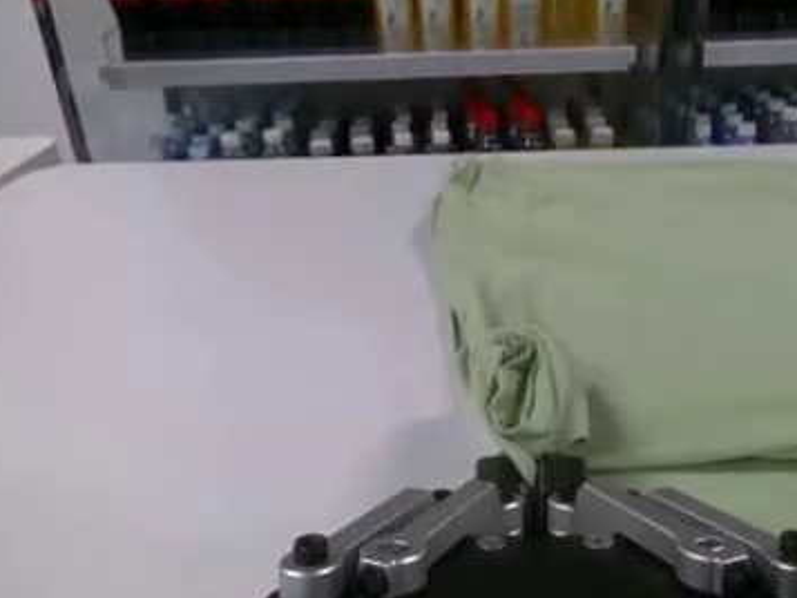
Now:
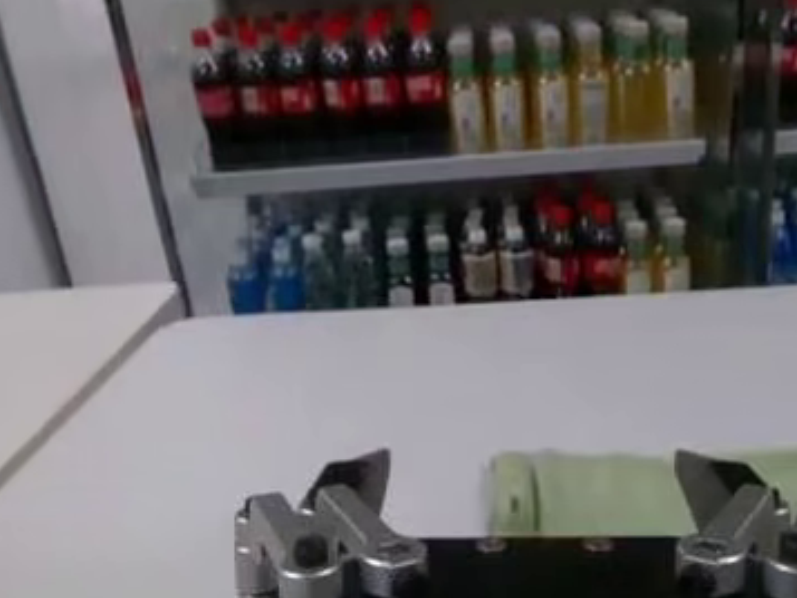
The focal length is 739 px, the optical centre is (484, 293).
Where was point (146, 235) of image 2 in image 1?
[60, 139]
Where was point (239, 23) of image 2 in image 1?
out of view
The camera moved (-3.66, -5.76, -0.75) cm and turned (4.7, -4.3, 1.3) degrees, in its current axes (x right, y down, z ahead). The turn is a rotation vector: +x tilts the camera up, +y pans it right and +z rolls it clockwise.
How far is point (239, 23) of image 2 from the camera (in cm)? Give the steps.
Match in image 1: out of view, so can't triangulate
Estimated depth ≈ 124.9 cm
